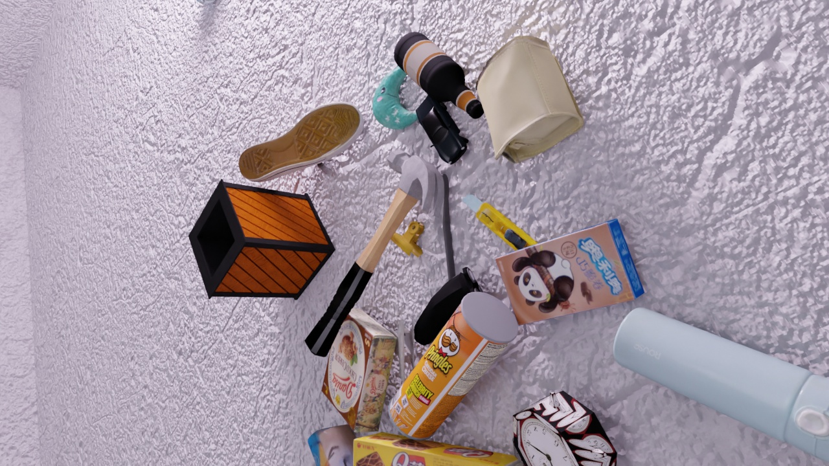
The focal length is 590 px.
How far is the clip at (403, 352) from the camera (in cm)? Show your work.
Opposite edges: (397, 320), (404, 380)
Real size parallel to the image plane ~ 8.7 cm
Size in pixels = sqrt((404 - 397)**2 + (380 - 320)**2) = 60 px
Depth = focal length * real size / size in pixels = 590 * 8.7 / 60 = 85.5 cm
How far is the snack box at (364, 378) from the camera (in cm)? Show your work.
Opposite edges: (372, 318), (348, 425)
Real size parallel to the image plane ~ 16.6 cm
Size in pixels = sqrt((372 - 348)**2 + (425 - 318)**2) = 110 px
Depth = focal length * real size / size in pixels = 590 * 16.6 / 110 = 89.0 cm
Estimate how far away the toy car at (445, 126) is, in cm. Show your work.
Opposite edges: (423, 100), (459, 158)
Real size parallel to the image plane ~ 9.7 cm
Size in pixels = sqrt((459 - 423)**2 + (158 - 100)**2) = 68 px
Depth = focal length * real size / size in pixels = 590 * 9.7 / 68 = 84.2 cm
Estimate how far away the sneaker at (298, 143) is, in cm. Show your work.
Opposite edges: (241, 174), (359, 115)
Real size parallel to the image plane ~ 23.0 cm
Size in pixels = sqrt((359 - 241)**2 + (174 - 115)**2) = 132 px
Depth = focal length * real size / size in pixels = 590 * 23.0 / 132 = 102.8 cm
